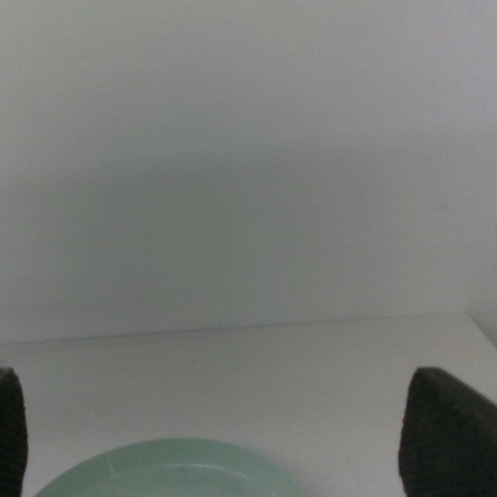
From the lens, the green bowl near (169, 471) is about 44.0 cm away.
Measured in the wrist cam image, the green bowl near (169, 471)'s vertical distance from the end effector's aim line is 22.5 cm down.
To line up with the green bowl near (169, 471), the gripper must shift left.
